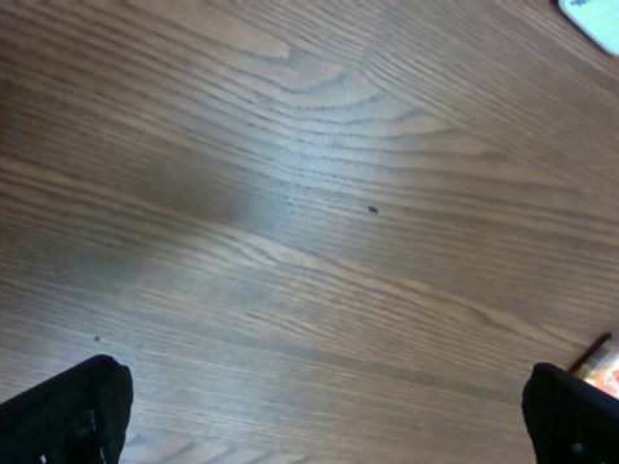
The spot at (x=68, y=170) closer than 500 millimetres to the lens? True or false?
=> True
Measure how far the spot at (x=87, y=250) and the spot at (x=139, y=32) are from each other. No need to be exact. Spell it out.
=> One hundred thirty-two millimetres
130 millimetres — is the spot at (x=219, y=257) closer than that to the camera? True or false?
=> False
Say the depth of the spot at (x=87, y=250). No need to be exact. Spell it out.
=> Two hundred fifty-nine millimetres
Is the spot at (x=566, y=62) or is the spot at (x=139, y=32) the farther one from the camera?
=> The spot at (x=566, y=62)
